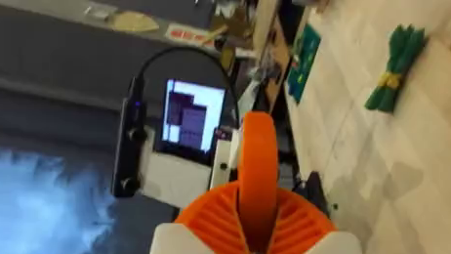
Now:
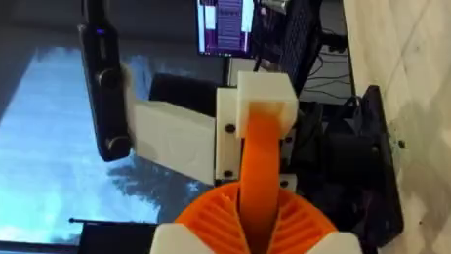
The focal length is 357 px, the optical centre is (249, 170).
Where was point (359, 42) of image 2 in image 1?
[304, 144]
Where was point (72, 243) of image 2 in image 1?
out of view
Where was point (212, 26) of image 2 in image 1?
[175, 142]
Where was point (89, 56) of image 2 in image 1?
[125, 119]
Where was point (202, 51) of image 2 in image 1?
hidden
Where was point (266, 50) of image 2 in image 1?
hidden
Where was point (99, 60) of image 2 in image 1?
[132, 121]
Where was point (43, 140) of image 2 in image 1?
out of view
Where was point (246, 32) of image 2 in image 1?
[205, 149]
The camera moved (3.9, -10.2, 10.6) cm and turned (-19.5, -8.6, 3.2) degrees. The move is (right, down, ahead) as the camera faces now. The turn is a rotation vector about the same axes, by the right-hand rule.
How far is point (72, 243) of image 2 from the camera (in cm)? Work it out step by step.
In image 1: out of view, so can't triangulate
Depth: about 231.8 cm
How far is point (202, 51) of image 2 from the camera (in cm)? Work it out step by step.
In image 1: hidden, so can't triangulate
Depth: about 204.5 cm
